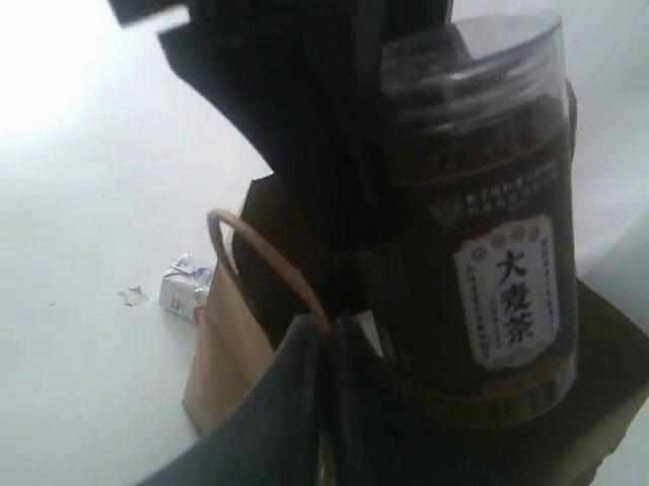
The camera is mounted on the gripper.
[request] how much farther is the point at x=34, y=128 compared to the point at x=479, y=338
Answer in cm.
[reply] 49 centimeters
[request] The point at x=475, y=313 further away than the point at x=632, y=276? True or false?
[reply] False
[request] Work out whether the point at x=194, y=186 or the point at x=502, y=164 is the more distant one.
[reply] The point at x=194, y=186
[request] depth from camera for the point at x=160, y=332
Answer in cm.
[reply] 48 centimeters
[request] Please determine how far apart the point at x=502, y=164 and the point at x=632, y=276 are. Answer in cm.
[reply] 66 centimeters
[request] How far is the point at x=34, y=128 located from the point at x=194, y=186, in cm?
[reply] 21 centimeters
